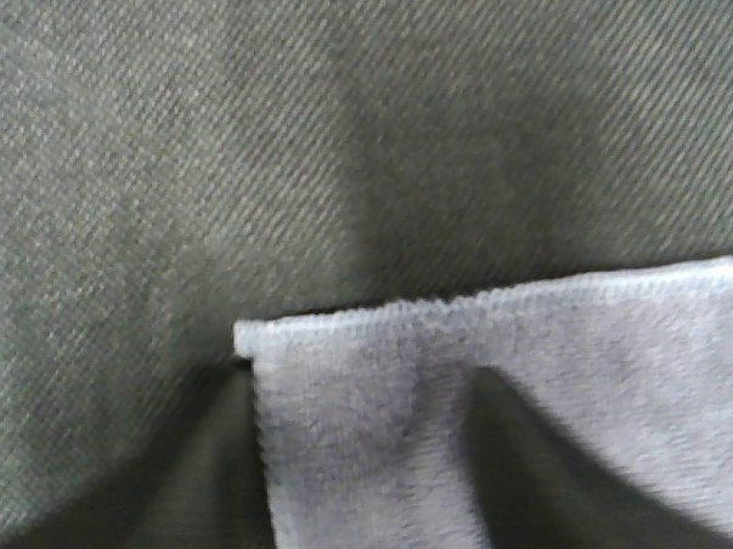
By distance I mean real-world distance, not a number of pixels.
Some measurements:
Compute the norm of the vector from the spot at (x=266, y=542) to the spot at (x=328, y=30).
10.6 centimeters
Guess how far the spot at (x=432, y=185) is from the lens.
12.0 centimeters from the camera.
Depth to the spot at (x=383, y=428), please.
I'd estimate 12.0 centimeters.
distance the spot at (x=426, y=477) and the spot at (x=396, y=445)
0.8 centimeters or so.
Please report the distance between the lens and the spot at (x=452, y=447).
Approximately 12.0 centimeters.
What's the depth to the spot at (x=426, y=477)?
Maybe 12.0 centimeters.
